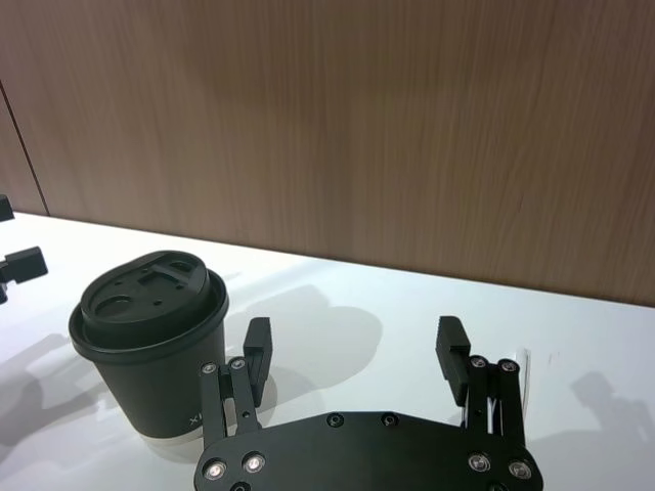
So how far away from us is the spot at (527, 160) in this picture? 36.1 cm
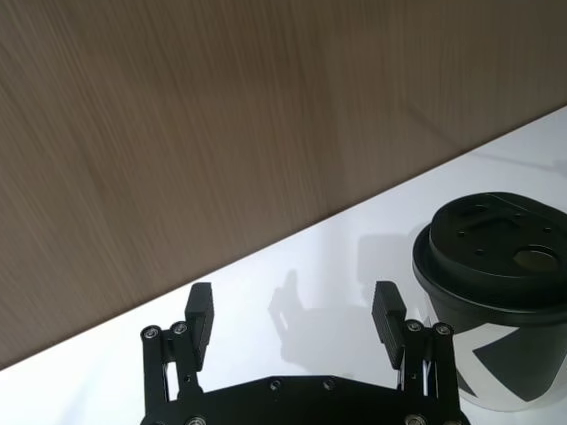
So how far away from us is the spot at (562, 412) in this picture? 22.5 cm
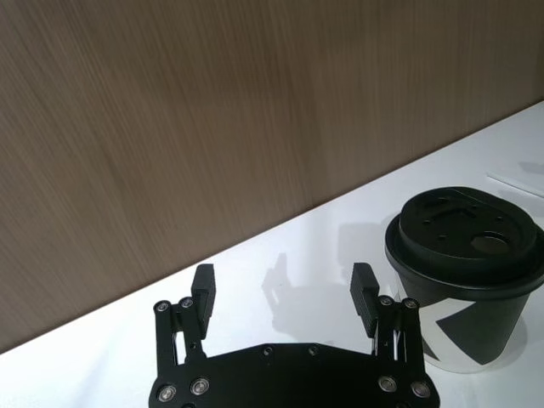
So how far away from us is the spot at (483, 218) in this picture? 19.8 cm
